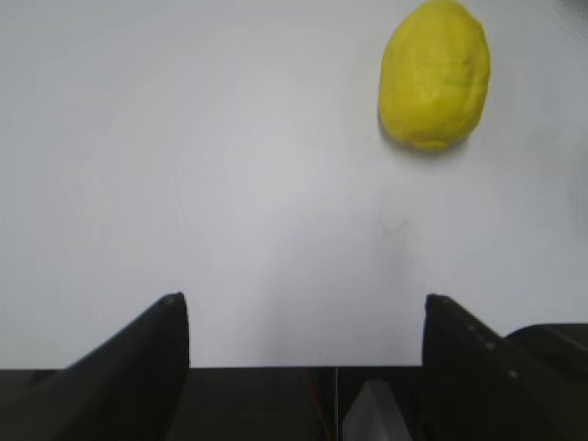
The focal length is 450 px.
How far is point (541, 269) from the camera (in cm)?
28.0
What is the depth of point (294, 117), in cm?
30.1
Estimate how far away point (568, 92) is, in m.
0.28
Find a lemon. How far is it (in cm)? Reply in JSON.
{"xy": [434, 74], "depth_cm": 22.8}
